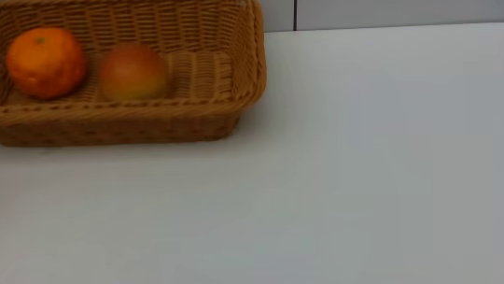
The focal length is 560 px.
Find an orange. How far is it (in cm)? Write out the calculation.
Pixel: (45, 62)
Edge pixels: (9, 75), (82, 50)
Size in the image = sqrt((82 - 9)^2 + (75 - 50)^2) = 77 px
Physical size ≈ 7.1 cm
Depth = focal length * physical size / size in the image = 560 * 7.1 / 77 = 51.6 cm
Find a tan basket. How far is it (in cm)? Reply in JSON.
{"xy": [207, 35], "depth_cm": 59.4}
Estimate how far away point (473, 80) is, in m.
0.571
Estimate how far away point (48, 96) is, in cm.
53.9
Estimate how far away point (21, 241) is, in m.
0.453
